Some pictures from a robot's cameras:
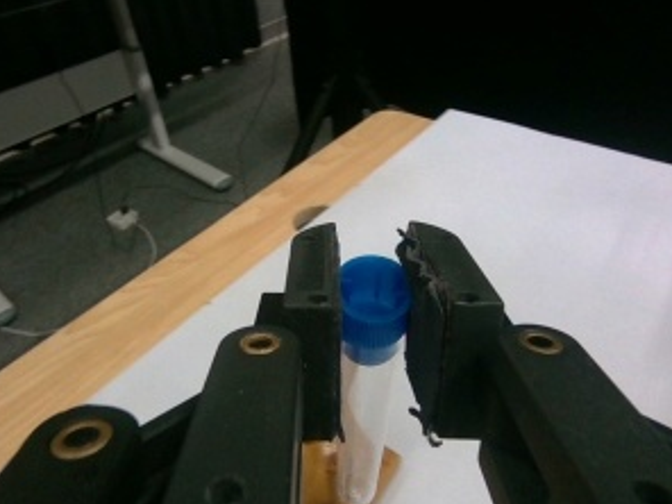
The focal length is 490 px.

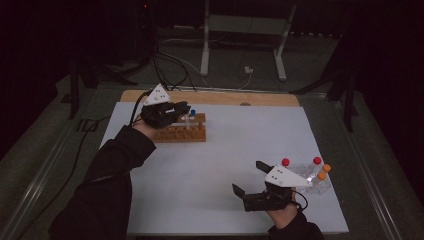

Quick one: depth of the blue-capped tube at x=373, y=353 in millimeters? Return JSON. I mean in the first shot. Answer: {"result_mm": 93}
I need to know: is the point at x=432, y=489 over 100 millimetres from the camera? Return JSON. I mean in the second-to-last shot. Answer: {"result": true}
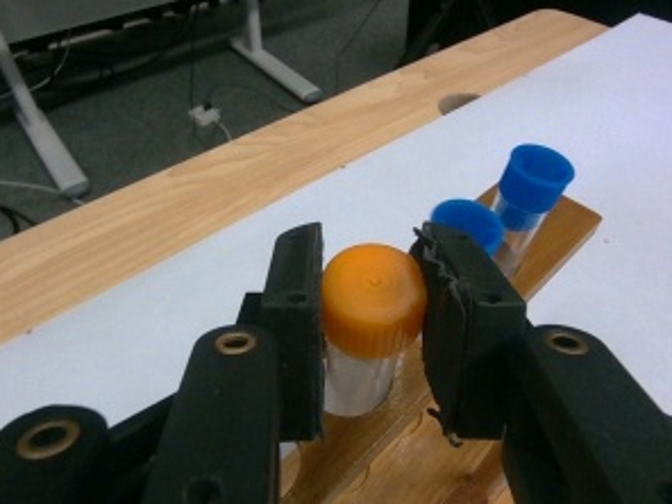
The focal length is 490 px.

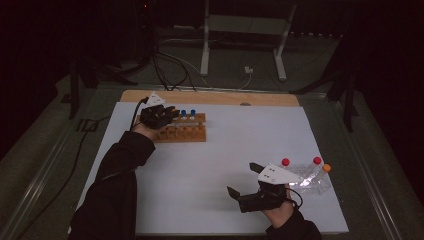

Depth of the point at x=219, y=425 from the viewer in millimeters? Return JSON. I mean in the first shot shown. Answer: {"result_mm": 54}
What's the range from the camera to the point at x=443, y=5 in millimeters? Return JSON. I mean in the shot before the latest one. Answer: {"result_mm": 1378}
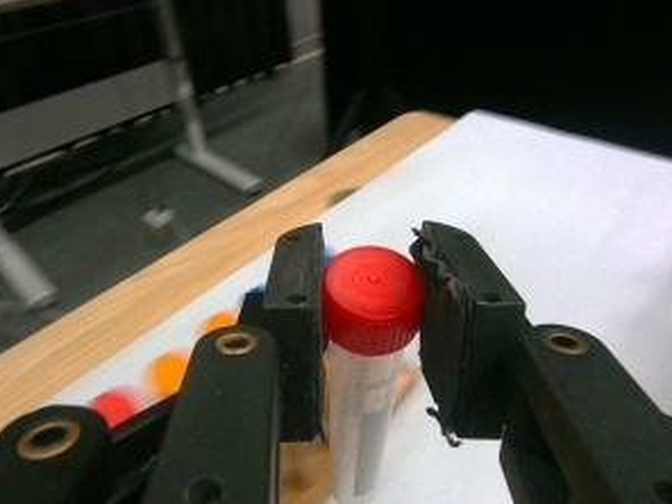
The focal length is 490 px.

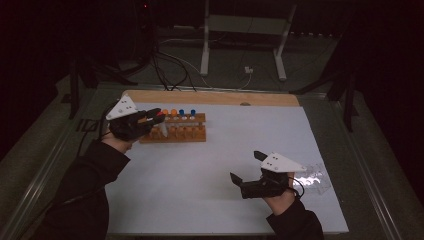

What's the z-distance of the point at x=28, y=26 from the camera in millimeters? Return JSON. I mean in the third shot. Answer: {"result_mm": 1289}
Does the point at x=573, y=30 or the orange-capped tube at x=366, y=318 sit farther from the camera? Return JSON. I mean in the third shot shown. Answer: {"result": "point at x=573, y=30"}
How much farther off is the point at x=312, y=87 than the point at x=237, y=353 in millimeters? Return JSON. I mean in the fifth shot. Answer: {"result_mm": 2386}
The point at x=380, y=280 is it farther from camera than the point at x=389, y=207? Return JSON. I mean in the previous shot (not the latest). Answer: {"result": false}
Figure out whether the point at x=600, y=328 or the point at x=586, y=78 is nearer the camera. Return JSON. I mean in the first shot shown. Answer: {"result": "point at x=600, y=328"}
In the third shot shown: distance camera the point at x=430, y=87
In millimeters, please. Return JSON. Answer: {"result_mm": 433}
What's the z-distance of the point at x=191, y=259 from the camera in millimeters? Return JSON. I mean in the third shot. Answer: {"result_mm": 264}
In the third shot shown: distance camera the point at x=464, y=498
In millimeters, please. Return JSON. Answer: {"result_mm": 172}
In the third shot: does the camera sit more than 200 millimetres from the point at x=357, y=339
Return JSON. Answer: {"result": false}
